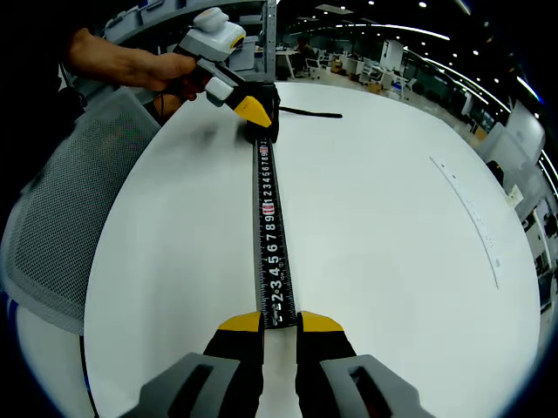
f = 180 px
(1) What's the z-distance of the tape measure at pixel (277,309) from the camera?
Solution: 11 centimeters
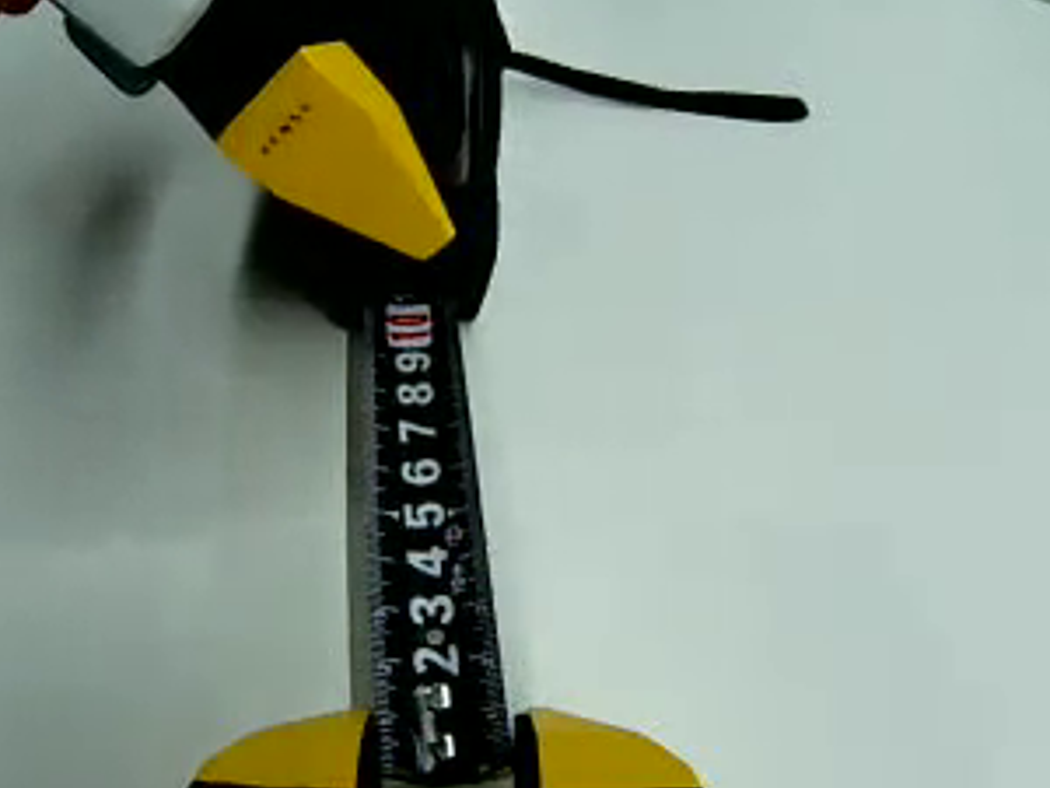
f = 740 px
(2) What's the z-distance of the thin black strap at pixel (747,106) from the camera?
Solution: 27 centimeters
